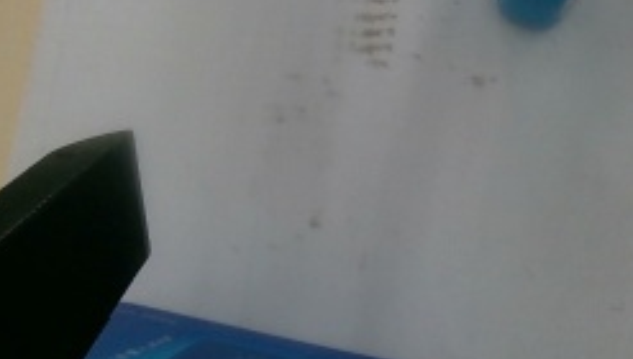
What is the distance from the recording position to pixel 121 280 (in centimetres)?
9.1

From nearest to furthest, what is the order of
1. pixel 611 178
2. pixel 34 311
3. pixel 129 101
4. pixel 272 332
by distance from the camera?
pixel 34 311 < pixel 611 178 < pixel 272 332 < pixel 129 101

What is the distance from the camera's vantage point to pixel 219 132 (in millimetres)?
400

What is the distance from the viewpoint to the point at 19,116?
440 mm

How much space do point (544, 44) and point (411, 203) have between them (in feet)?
0.448

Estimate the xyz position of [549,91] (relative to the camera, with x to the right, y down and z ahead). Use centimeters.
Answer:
(15.2, -5.7, 35.0)

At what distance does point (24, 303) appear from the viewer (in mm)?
70

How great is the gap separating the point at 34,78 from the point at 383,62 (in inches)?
10.68

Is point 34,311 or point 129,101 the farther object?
point 129,101

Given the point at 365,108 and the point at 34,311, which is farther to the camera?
the point at 365,108

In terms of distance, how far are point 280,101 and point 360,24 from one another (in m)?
0.077

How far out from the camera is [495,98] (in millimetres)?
357

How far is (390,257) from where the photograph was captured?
368 millimetres

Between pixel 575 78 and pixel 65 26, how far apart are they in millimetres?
377

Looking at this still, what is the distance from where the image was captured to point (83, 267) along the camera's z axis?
0.266 feet

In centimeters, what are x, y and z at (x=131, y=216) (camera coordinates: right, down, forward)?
(-3.0, 0.6, 9.2)

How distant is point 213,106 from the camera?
0.402m

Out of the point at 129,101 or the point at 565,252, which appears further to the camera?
the point at 129,101

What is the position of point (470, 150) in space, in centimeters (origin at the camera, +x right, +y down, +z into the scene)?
(10.1, -2.0, 35.9)

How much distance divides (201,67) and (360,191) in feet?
0.483

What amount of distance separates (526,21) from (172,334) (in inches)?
11.49

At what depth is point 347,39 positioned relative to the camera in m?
0.382

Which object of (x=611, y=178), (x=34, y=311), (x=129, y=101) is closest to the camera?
(x=34, y=311)
